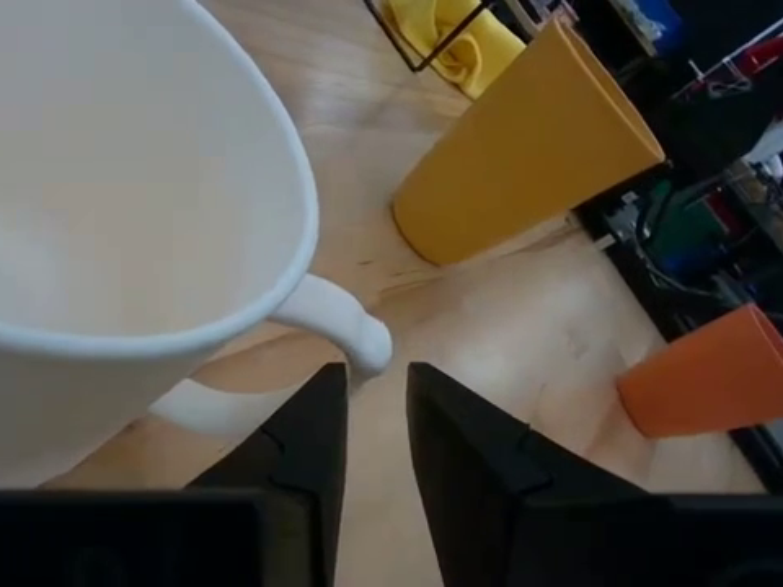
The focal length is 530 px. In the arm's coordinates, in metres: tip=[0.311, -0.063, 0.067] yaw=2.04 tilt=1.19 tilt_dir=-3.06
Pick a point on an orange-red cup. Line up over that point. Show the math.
Orange-red cup: at (721, 374)
Spot straight below the gripper: (184, 490)
Gap right in the picture: about 0.330 m
Gap up in the picture: about 0.131 m
Picture right, in the arm's axes = (cos(yaw), sin(yaw)) = (cos(2.04), sin(2.04)) = (-0.452, 0.892)
Picture up, in the arm's axes = (-sin(yaw), cos(yaw)) = (-0.892, -0.452)
Move = gap right * picture right + gap up * picture up = 0.330 * (-0.452, 0.892) + 0.131 * (-0.892, -0.452) = (-0.266, 0.235) m
Target = tip + move = (0.311, -0.063) + (-0.266, 0.235) = (0.045, 0.172) m
Distance to move = sqrt((-0.266)^2 + 0.235^2) = 0.355 m
Already lined up (within 0.02 m)? 0.355 >= 0.02, so no
